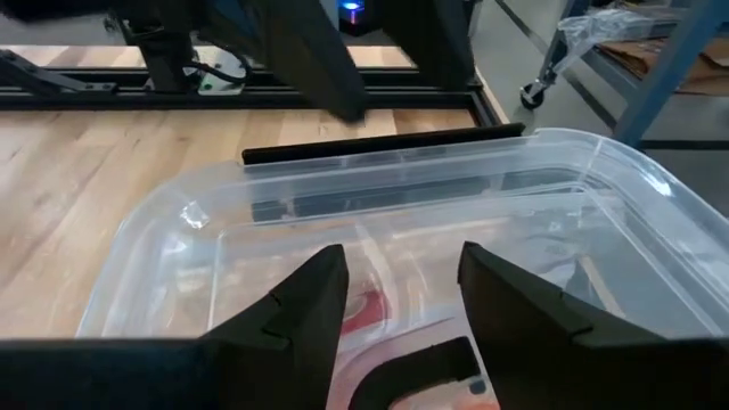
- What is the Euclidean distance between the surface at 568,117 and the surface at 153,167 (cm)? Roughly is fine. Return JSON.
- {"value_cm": 166}
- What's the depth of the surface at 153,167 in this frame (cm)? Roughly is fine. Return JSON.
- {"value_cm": 29}
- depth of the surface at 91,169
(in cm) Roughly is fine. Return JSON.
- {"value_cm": 29}
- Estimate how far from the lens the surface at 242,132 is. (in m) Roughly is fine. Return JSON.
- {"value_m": 0.32}
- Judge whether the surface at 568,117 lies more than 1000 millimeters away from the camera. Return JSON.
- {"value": true}
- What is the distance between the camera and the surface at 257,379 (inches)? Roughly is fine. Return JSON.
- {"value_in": 2}
